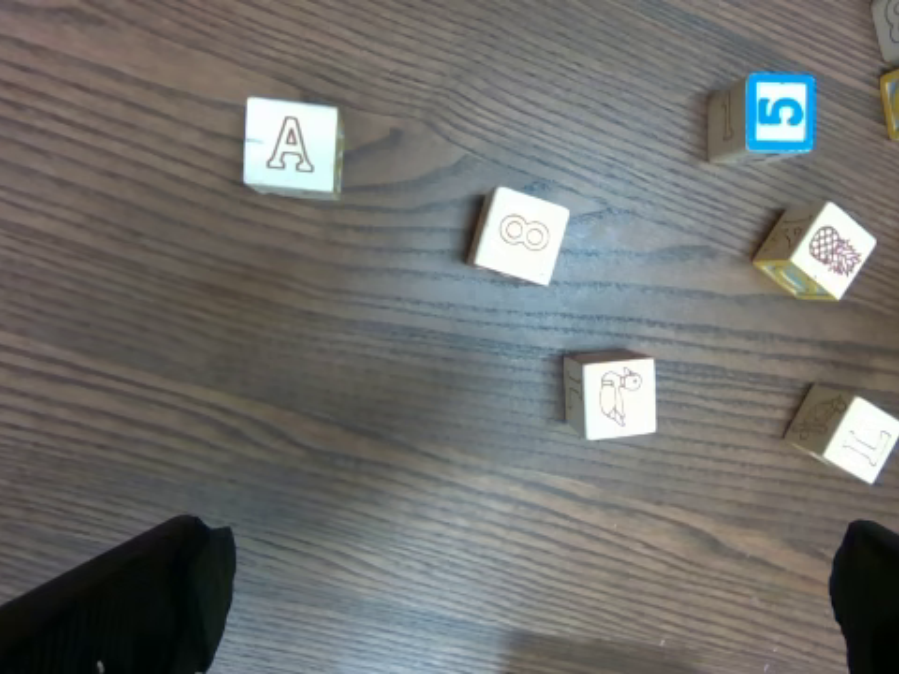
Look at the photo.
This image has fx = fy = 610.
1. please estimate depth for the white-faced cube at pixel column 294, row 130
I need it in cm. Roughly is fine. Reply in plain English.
Roughly 21 cm from the viewpoint.
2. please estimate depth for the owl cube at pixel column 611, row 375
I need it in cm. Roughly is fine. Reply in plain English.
Roughly 24 cm from the viewpoint.
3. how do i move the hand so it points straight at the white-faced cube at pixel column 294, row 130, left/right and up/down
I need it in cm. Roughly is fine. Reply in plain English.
Translate 7 cm left and 4 cm up.
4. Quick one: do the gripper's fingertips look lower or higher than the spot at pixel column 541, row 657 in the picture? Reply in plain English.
The gripper's fingertips are higher in the picture.
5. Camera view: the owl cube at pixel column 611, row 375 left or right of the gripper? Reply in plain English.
I'm going with right.
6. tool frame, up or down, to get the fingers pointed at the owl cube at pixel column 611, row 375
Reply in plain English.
Go down.
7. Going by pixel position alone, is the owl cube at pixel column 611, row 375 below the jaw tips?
No.
